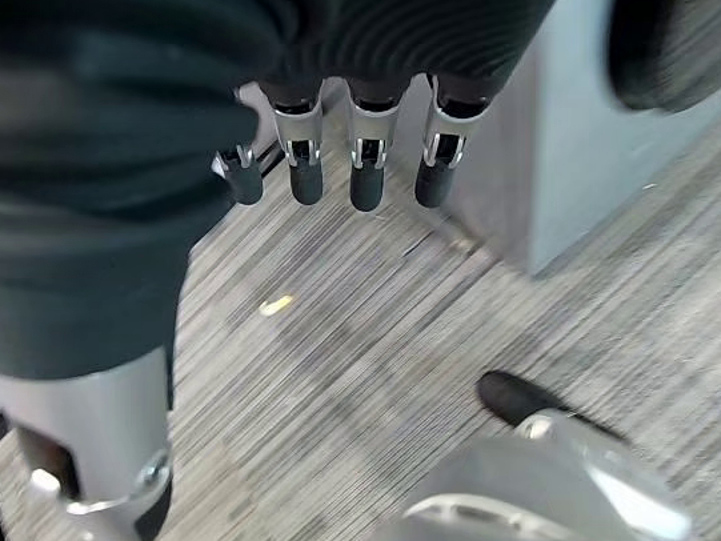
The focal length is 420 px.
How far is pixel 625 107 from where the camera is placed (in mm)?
412

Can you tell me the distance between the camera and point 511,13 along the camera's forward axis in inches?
3.26

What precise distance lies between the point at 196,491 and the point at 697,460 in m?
0.75

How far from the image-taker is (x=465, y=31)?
86 millimetres

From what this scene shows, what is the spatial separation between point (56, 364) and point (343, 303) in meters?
0.66

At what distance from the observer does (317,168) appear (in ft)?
0.59

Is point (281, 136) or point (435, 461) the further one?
point (435, 461)

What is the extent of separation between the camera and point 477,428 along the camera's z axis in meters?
0.60

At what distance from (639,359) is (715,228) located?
19.7 centimetres

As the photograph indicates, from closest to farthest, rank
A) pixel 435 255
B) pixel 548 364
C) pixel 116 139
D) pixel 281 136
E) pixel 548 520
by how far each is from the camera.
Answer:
pixel 116 139
pixel 281 136
pixel 548 520
pixel 548 364
pixel 435 255

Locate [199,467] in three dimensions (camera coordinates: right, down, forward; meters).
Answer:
(-0.294, 0.359, 0.733)

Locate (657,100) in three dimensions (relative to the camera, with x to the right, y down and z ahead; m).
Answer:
(0.252, -0.143, 0.385)

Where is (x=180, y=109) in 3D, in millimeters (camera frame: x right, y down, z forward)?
(-24, -22, 58)

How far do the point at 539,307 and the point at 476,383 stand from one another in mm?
140

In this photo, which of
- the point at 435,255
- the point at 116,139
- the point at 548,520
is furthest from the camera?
the point at 435,255

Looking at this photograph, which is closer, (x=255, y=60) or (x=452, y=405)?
(x=255, y=60)

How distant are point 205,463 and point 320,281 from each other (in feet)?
1.28

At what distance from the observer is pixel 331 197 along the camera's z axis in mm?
788

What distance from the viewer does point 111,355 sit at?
64 millimetres

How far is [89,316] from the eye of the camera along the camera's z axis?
0.198 feet

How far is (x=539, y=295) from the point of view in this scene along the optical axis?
0.62 m

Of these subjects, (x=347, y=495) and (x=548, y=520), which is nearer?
(x=548, y=520)
